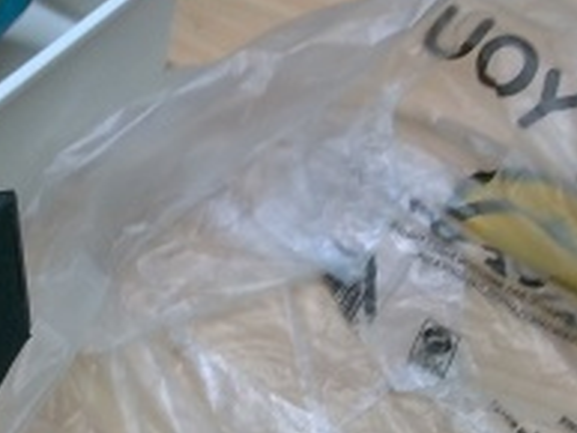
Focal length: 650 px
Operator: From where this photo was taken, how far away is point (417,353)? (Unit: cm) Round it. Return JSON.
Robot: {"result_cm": 25}
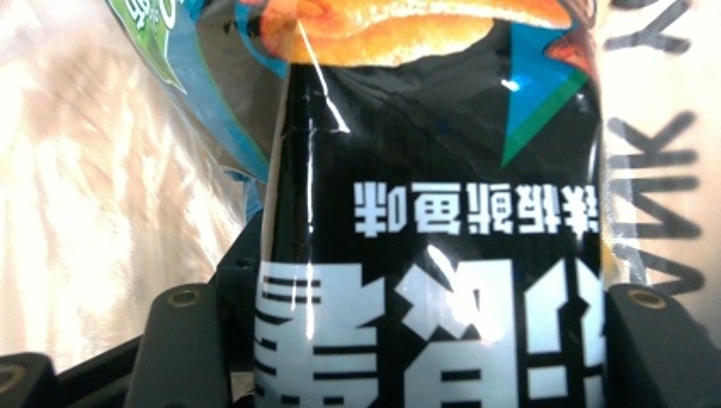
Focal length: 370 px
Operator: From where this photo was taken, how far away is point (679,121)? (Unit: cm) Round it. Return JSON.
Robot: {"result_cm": 14}
